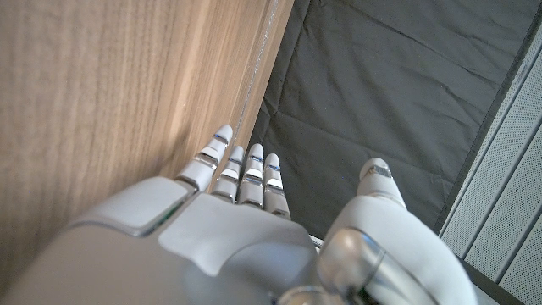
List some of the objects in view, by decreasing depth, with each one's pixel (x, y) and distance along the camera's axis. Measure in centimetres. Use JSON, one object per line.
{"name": "black fabric sheet", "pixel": [412, 85], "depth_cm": 66.4}
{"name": "wooden panel", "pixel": [99, 98], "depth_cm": 9.4}

